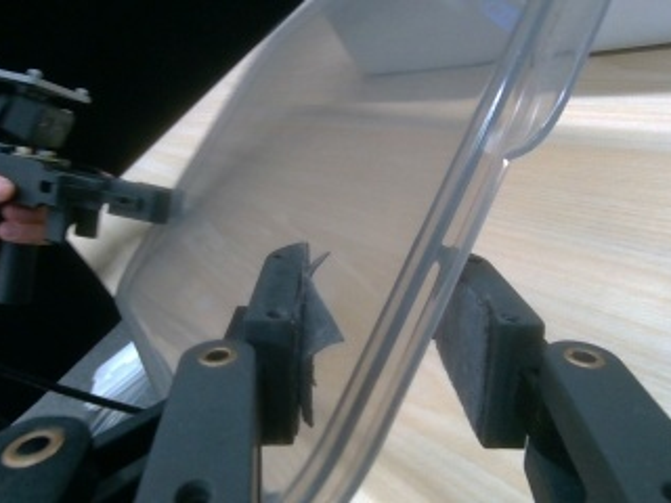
From the camera's point of view, is point <5, 143> more than 5 inches away?
Yep.
From the camera's point of view, is point <185, 378> more than 3.6 inches away?
Nope.
From the camera's point of view, is point <596, 193> more than 9.4 inches away?
Nope.
